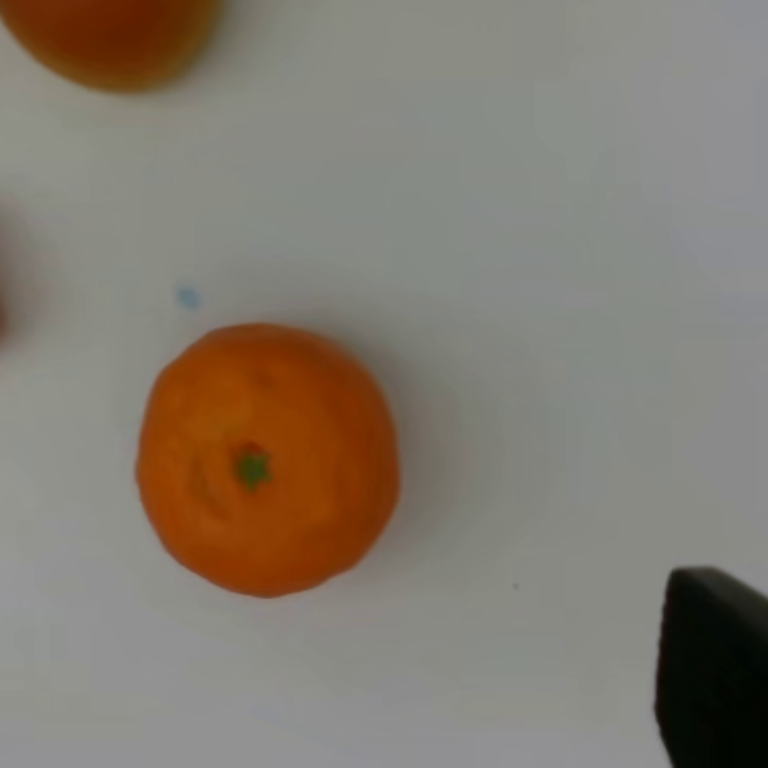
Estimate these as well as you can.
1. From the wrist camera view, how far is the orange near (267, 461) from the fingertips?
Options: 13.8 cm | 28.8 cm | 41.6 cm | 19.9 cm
13.8 cm
